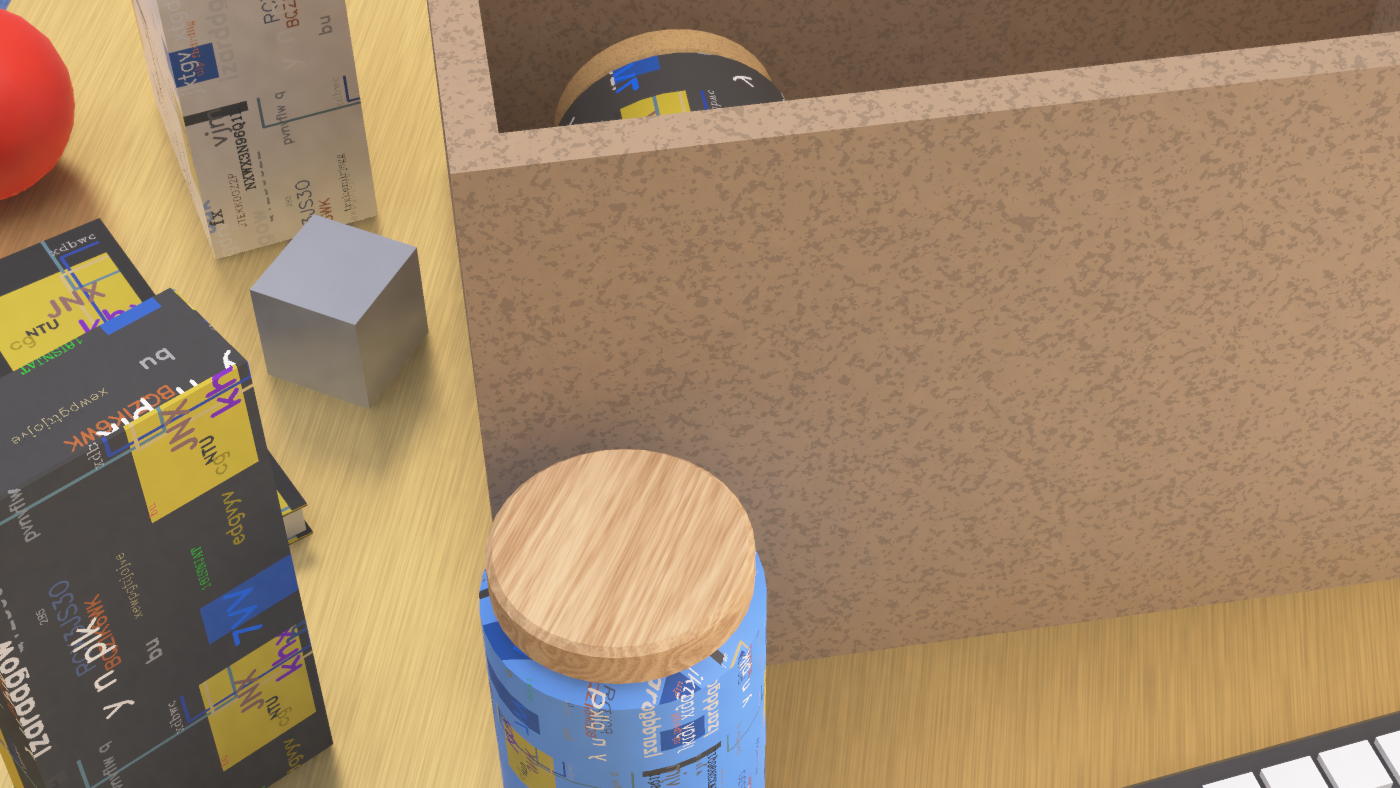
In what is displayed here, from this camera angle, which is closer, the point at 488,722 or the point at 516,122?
the point at 488,722

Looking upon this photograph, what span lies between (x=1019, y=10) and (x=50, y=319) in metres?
0.377

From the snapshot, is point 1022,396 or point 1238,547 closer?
point 1022,396

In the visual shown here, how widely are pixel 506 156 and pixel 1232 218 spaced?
0.199 metres

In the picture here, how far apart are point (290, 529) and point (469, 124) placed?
0.235 metres

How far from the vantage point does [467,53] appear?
0.608 meters

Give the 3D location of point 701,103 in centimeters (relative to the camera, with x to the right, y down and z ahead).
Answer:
(0.1, -9.9, 79.2)

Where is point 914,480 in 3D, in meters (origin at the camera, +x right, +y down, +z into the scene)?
(0.063, 0.026, 0.689)

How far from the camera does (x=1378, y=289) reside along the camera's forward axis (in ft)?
2.165

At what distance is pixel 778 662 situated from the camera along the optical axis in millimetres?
743

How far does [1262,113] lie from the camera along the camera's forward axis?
1.981 feet

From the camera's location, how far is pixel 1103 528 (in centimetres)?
71.9

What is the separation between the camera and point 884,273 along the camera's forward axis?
0.624 meters

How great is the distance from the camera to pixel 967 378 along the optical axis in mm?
660

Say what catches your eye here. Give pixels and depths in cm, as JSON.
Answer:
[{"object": "block", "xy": [340, 311], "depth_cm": 79.6}]

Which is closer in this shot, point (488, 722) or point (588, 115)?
point (488, 722)

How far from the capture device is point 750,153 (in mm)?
586

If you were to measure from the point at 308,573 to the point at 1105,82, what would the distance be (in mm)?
324
